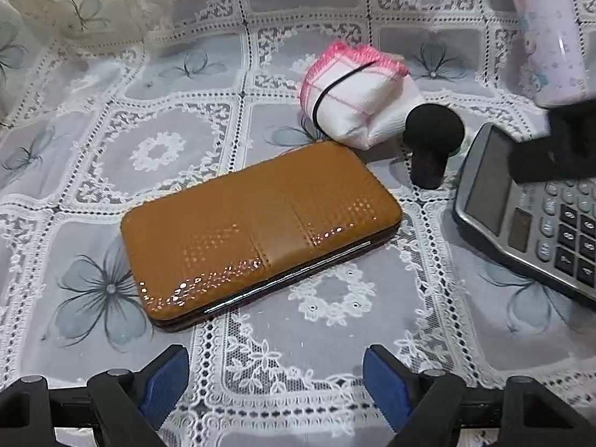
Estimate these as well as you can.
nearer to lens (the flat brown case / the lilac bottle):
The flat brown case.
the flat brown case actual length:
149 millimeters.
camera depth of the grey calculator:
201 millimeters.
